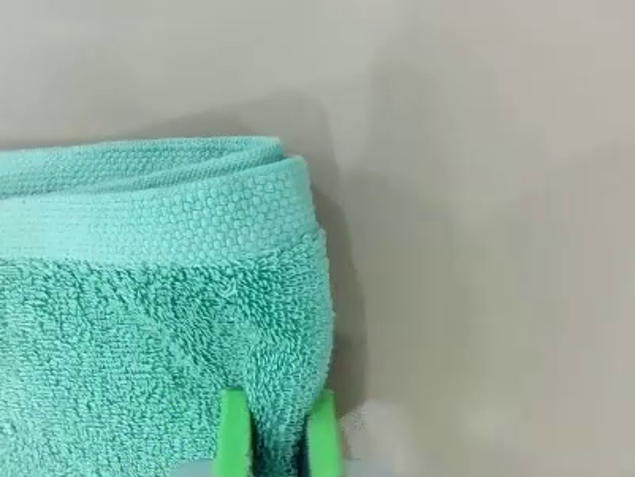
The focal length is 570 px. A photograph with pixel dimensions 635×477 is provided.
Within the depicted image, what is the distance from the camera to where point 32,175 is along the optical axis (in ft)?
0.515

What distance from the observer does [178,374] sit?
5.70 inches

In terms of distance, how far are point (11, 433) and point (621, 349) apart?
188 millimetres

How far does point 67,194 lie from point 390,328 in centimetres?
9.5

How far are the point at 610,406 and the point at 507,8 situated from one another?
0.115 m

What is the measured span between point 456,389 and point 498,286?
3.2 centimetres

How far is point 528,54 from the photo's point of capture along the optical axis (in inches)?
5.56

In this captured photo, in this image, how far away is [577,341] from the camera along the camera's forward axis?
0.149 metres

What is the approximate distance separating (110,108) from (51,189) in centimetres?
3.2

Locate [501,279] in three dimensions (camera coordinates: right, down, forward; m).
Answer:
(0.050, 0.011, 0.152)

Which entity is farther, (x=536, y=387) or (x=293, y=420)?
(x=536, y=387)

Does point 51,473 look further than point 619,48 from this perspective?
Yes

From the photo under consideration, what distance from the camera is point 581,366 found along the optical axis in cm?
15.0

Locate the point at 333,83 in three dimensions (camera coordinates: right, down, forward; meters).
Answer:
(0.005, -0.042, 0.153)

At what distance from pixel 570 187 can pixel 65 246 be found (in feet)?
0.442

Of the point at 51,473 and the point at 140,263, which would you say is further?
the point at 51,473

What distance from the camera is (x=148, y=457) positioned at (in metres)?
0.151

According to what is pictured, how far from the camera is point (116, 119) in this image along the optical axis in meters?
0.167

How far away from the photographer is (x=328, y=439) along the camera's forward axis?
11.9 centimetres

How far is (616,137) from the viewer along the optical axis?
5.49 inches

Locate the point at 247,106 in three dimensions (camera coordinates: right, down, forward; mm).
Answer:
(-19, -37, 159)
